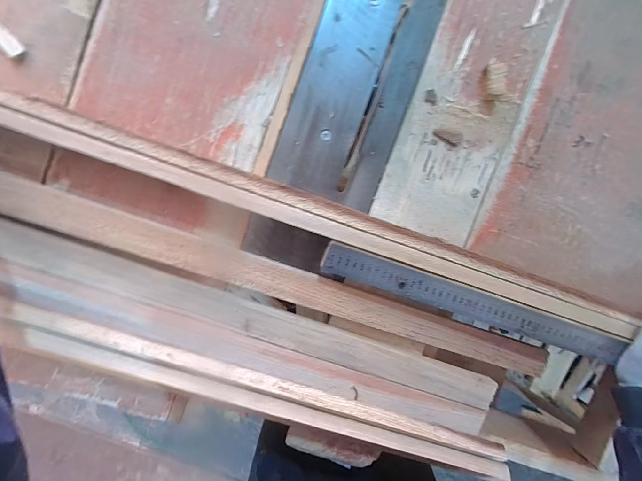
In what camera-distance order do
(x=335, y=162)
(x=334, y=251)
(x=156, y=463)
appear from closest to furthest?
(x=334, y=251)
(x=335, y=162)
(x=156, y=463)

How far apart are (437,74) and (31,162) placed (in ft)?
1.778

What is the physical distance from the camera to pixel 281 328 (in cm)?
38.9

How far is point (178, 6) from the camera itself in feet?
1.218

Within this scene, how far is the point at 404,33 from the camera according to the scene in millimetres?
402

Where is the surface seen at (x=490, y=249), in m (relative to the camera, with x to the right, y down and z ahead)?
(0.245, 0.013, 0.423)

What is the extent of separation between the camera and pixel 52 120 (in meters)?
0.327

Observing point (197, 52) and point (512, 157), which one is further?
point (512, 157)

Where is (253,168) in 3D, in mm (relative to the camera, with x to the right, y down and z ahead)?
(-89, -95, 387)

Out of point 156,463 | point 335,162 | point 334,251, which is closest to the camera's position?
point 334,251

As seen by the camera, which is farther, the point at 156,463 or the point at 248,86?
the point at 156,463

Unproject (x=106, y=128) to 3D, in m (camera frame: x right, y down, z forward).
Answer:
(-0.242, -0.127, 0.332)

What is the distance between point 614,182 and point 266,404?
1.862 feet

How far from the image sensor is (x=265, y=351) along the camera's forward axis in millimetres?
387

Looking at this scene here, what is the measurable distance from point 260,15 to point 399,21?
0.614ft

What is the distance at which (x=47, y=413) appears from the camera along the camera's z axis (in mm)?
1138

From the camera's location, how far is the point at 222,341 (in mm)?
376

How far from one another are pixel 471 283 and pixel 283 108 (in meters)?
0.334

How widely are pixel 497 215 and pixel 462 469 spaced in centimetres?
34.9

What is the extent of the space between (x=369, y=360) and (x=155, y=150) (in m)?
0.376

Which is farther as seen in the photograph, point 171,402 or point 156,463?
point 156,463

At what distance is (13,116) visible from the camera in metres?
0.320

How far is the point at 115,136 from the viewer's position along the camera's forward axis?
0.333 metres
